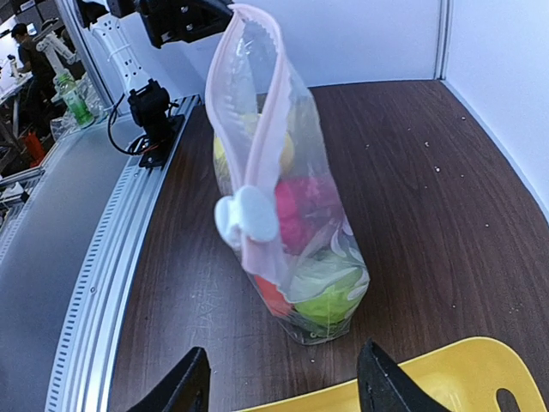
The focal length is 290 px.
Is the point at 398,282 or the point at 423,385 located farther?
the point at 398,282

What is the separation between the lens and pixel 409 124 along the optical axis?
560 mm

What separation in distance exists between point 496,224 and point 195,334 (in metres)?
0.474

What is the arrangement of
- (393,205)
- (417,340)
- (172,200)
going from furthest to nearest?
(172,200) > (393,205) > (417,340)

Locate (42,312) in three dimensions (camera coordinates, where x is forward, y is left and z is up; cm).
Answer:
(38.4, 43.2, -19.7)

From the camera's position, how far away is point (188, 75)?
75.5 cm

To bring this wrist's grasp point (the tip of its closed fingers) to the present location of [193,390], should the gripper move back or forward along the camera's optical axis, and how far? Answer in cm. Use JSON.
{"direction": "back", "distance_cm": 1.8}

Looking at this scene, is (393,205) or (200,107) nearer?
(393,205)

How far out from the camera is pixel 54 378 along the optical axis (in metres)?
0.302

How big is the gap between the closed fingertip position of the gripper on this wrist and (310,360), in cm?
25.0

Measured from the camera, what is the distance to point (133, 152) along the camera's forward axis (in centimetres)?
65.4

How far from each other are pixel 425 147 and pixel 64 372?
2.429ft

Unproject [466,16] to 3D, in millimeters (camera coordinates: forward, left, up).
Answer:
(507, -460, 460)

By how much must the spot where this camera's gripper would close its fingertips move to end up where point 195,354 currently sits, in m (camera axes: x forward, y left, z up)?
(-0.008, 0.029, 0.006)

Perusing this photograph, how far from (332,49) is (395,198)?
1.551 ft

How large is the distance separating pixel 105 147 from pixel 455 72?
3.251 feet

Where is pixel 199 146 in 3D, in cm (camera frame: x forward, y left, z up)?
(61.6, 17.4, 12.7)

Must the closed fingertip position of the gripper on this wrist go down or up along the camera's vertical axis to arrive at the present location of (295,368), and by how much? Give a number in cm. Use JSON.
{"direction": "down", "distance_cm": 13.5}

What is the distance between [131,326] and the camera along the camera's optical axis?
1.177 feet

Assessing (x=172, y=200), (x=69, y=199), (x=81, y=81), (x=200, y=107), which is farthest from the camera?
(x=81, y=81)

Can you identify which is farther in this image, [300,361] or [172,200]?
[172,200]

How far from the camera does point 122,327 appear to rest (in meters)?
0.358

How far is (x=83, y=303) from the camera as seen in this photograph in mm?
389

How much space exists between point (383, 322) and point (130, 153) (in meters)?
0.619

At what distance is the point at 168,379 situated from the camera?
0.068 metres

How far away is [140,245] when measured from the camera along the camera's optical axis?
0.457 m

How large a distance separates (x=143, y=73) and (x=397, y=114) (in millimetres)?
559
